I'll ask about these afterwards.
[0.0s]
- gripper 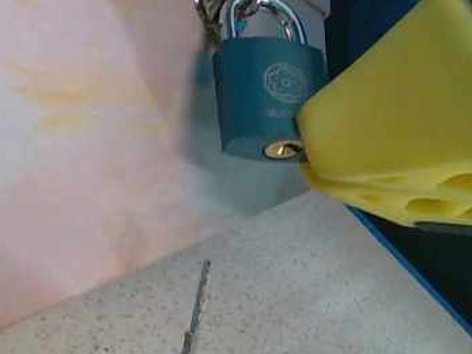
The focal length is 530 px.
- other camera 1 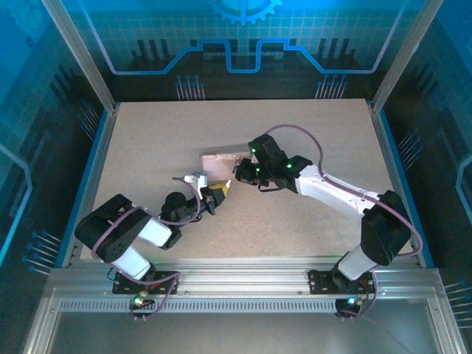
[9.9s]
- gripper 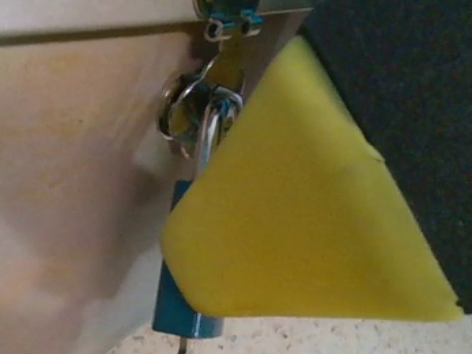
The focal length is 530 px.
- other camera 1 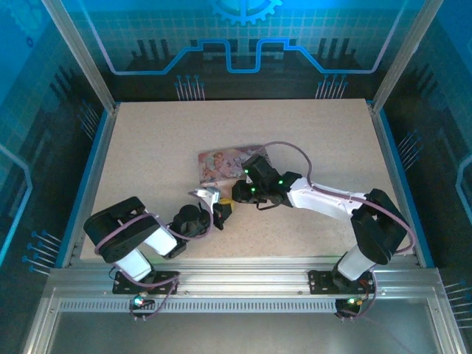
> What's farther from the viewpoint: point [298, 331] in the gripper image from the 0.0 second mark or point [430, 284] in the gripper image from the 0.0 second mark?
point [430, 284] in the gripper image from the 0.0 second mark
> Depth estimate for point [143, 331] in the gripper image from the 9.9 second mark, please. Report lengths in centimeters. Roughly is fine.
19 centimetres
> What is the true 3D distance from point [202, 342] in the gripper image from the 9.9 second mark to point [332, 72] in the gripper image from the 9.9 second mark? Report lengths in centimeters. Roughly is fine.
17 centimetres
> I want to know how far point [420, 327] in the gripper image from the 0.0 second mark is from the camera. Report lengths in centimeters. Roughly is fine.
55 centimetres
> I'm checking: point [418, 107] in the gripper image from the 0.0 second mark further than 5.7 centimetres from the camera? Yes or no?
yes
